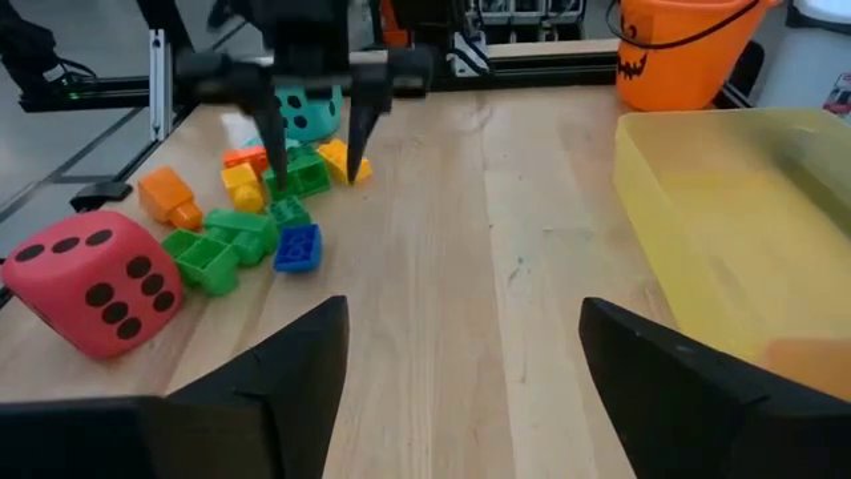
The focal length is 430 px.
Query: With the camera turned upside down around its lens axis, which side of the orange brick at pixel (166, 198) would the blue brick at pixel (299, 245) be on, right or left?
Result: Left
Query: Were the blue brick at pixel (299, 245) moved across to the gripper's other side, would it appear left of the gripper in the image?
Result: No
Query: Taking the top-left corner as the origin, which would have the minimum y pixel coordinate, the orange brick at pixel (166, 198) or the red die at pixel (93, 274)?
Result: The orange brick
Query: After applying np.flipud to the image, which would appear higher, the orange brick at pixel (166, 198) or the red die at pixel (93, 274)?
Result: The red die
